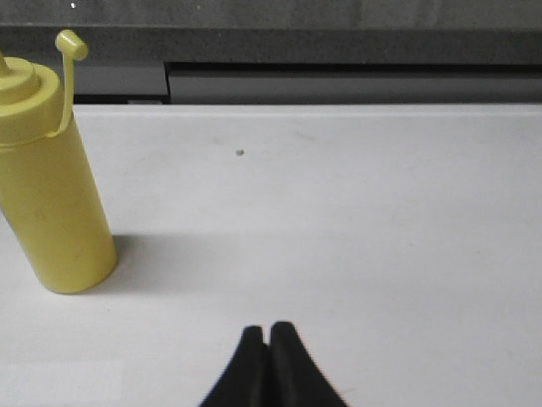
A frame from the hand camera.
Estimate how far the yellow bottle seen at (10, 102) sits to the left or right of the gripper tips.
left: 14.5 cm

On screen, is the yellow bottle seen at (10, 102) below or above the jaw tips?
above

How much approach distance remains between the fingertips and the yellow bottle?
around 17.9 cm

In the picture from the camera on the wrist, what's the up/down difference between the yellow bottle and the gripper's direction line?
up: 4.0 cm

